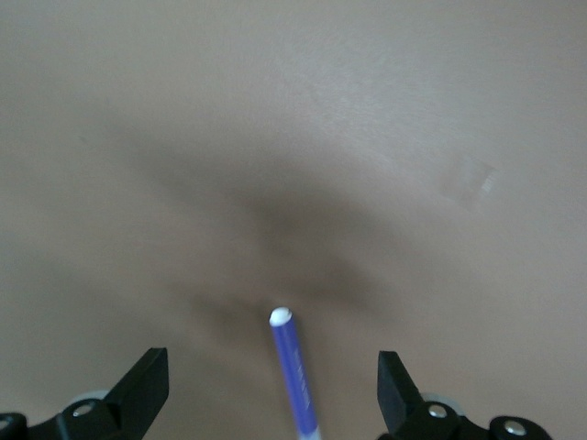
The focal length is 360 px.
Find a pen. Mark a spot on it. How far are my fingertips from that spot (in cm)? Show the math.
Where the fingertips would meet: pixel (274, 358), depth: about 16.4 cm
Pen: pixel (294, 375), depth: about 25.4 cm
Forward = object depth - fingertip depth = 25.4 - 16.4 = 9.0 cm
Right of the fingertips: about 0.9 cm
Down from the fingertips: about 4.6 cm
Total distance = sqrt(forward^2 + right^2 + down^2) = sqrt(9.0^2 + 0.9^2 + 4.6^2) = 10.1 cm
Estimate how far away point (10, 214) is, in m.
0.255
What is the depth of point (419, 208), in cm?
22.5
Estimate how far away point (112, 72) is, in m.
0.225
